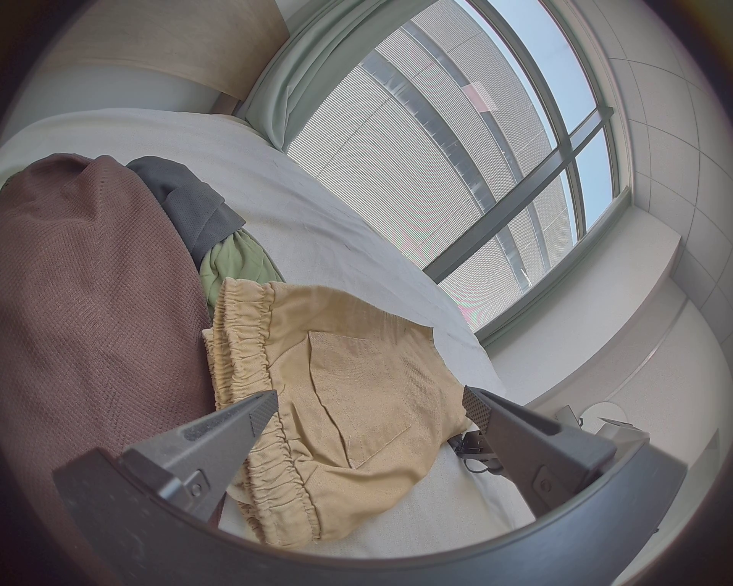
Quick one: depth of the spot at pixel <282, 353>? 0.136 m
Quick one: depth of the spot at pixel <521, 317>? 1.690 m
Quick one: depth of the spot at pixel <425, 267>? 1.529 m
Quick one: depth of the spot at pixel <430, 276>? 1.458 m
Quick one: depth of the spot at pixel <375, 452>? 0.140 m
